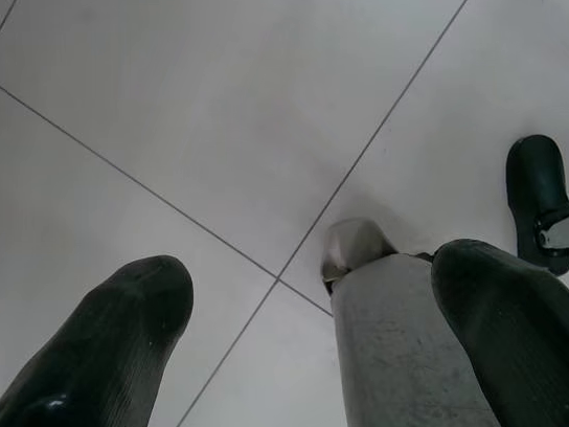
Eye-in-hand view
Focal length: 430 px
- depth reading for the spot at (223, 295) (centimeters): 62.0
- viewer distance to the spot at (260, 378) (centimeters): 63.0
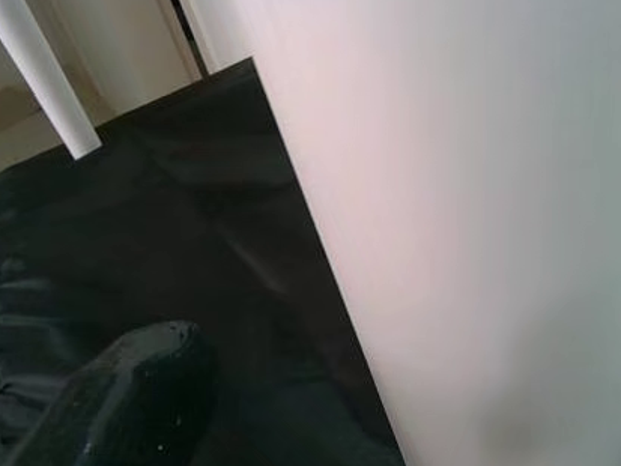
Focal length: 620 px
- depth reading for the spot at (566, 405) (centimeters): 6.4
- viewer distance to the spot at (612, 320) (centimeters): 6.0
